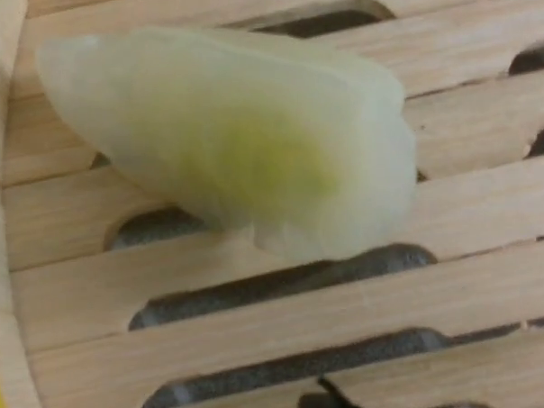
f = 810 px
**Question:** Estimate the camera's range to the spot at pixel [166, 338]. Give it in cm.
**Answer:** It's about 13.8 centimeters away.

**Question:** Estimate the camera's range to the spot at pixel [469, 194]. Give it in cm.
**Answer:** It's about 14.8 centimeters away.

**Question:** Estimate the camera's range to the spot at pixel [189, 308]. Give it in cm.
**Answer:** It's about 14.0 centimeters away.

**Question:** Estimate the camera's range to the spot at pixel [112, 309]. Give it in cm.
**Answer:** It's about 13.8 centimeters away.

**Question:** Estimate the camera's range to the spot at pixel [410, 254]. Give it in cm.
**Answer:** It's about 14.6 centimeters away.

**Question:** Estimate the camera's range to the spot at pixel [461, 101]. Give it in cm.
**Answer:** It's about 15.1 centimeters away.

